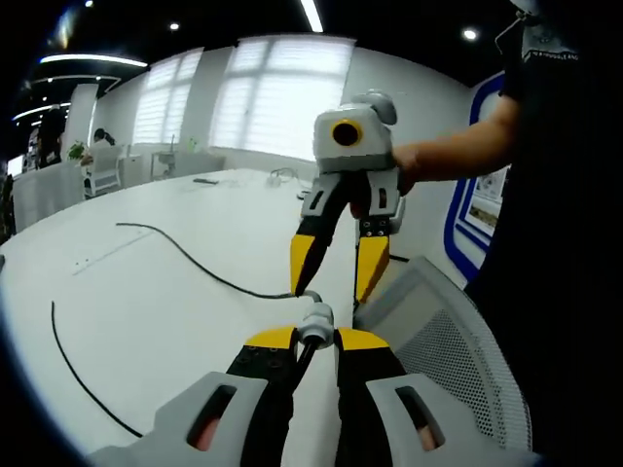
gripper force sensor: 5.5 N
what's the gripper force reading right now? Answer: 5.5 N
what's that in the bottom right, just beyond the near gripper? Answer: a grey mesh chair
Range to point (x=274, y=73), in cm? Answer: Around 207.0 cm
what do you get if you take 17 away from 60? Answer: 60 minus 17 is 43.
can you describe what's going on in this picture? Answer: two grippers with yellow tips are working over a white table in a bright office, and the nearer one is holding a pale fitting with a dark cable. someone in dark clothes stands on the right with an arm reaching to the far gripper. there are big windows with blinds behind.
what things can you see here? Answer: i can see two grippers, dark cables, a pale fitting, a white table, chairs, windows with blinds, ceiling lights and a person's arm.
